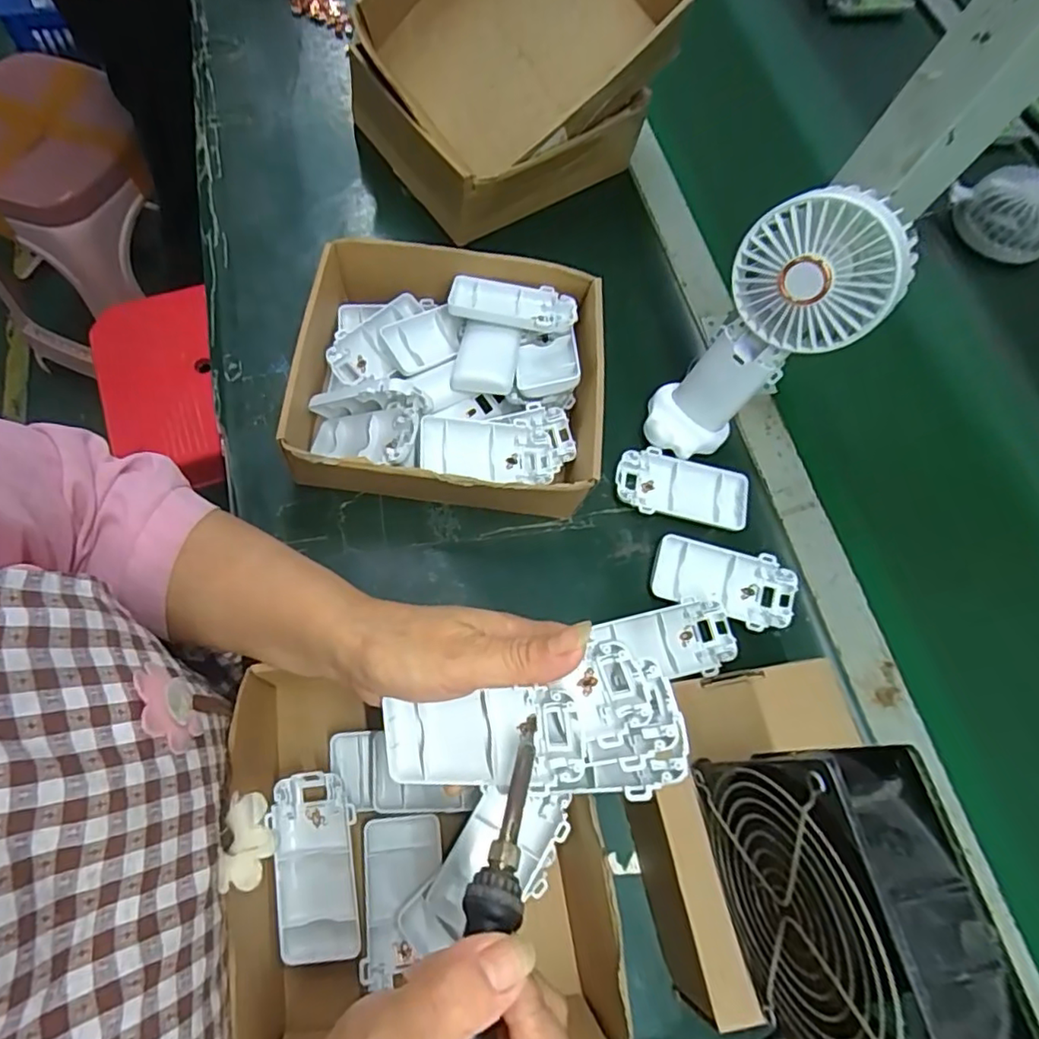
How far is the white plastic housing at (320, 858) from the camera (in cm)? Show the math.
Endpoints: (310, 772), (323, 964)
Actual size ≈ 11.1 cm
Size in pixels = sqrt((323 - 310)^2 + (964 - 772)^2) = 192 px
Focal length ≈ 600 px
Distance = focal length * actual size / size in pixels = 600 * 11.1 / 192 = 34.7 cm
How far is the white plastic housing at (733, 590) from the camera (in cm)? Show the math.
Endpoints: (651, 572), (795, 602)
Actual size ≈ 10.3 cm
Size in pixels = sqrt((795 - 651)^2 + (602 - 572)^2) = 147 px
Distance = focal length * actual size / size in pixels = 600 * 10.3 / 147 = 42.0 cm
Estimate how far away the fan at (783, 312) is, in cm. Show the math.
Endpoints: (643, 429), (908, 225)
Actual size ≈ 21.8 cm
Size in pixels = sqrt((908 - 643)^2 + (429 - 225)^2) = 334 px
Distance = focal length * actual size / size in pixels = 600 * 21.8 / 334 = 39.2 cm
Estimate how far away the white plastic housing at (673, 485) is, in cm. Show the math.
Endpoints: (615, 475), (748, 501)
Actual size ≈ 10.1 cm
Size in pixels = sqrt((748 - 615)^2 + (501 - 475)^2) = 136 px
Distance = focal length * actual size / size in pixels = 600 * 10.1 / 136 = 44.6 cm
